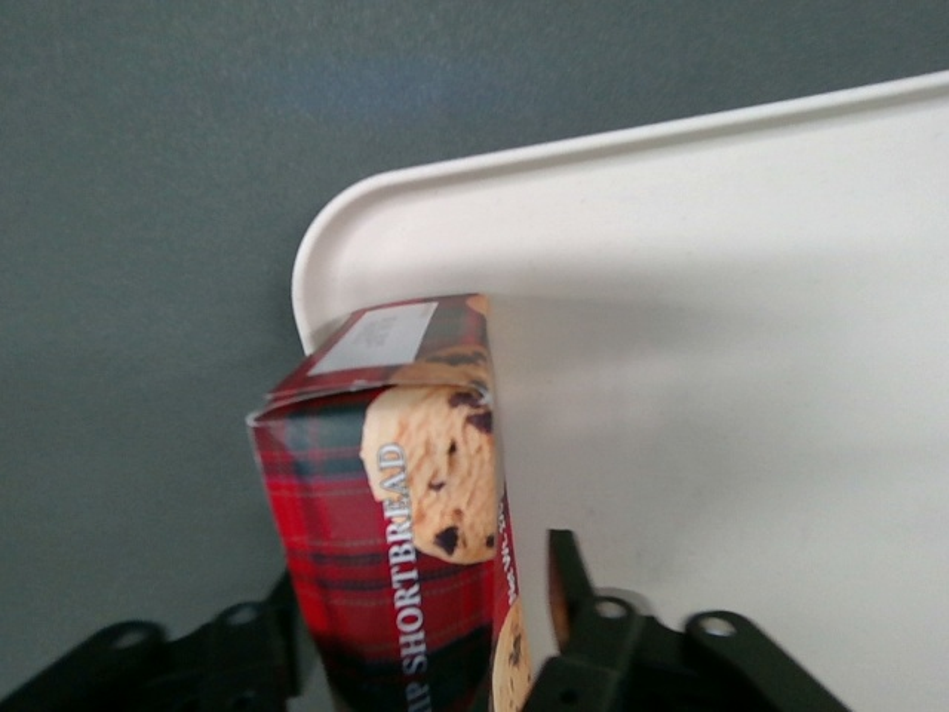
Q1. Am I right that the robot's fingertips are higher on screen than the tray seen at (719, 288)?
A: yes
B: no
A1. B

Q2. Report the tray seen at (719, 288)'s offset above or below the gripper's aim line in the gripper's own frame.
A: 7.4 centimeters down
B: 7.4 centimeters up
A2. B

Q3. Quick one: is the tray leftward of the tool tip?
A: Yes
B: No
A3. B

